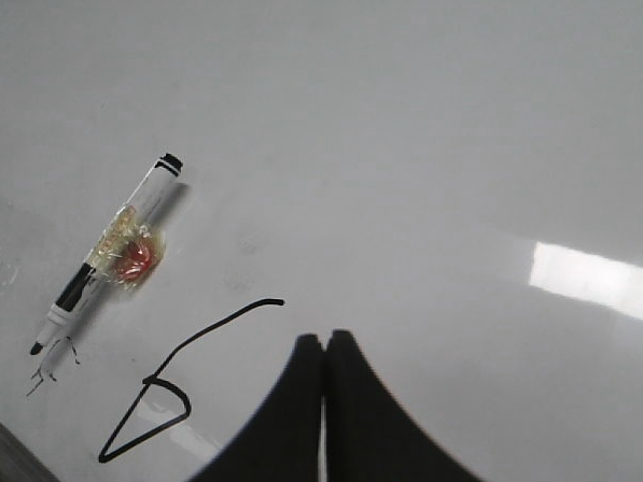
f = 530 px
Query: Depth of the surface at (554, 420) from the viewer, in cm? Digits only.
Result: 21.4
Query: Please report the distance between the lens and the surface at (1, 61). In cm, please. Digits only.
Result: 51.5
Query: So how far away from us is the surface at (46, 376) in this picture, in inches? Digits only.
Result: 12.6
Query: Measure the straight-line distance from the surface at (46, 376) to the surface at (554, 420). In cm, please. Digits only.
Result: 27.8
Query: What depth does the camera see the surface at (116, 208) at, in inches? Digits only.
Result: 14.3
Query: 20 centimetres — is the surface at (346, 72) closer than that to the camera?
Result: no
